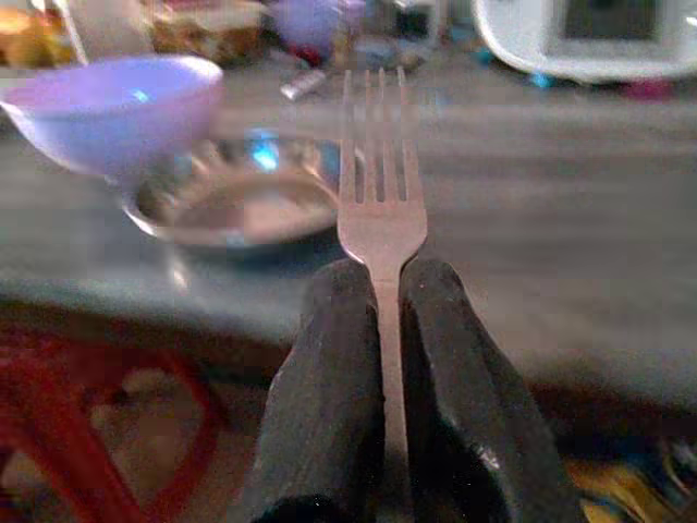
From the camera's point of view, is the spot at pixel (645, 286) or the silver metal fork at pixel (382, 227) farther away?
spot at pixel (645, 286)
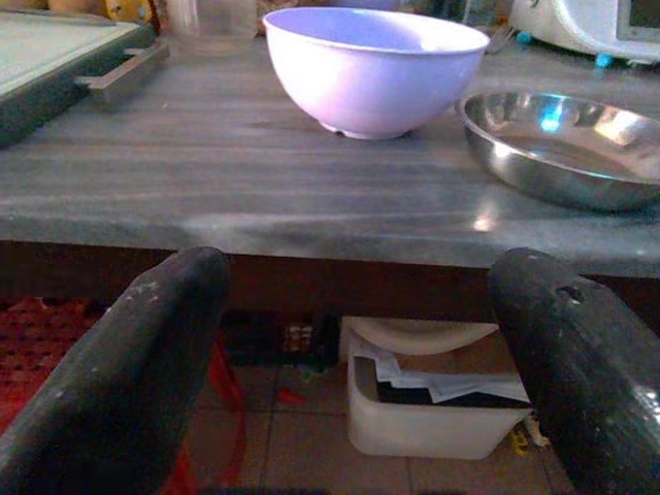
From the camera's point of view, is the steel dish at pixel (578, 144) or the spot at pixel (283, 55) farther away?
steel dish at pixel (578, 144)
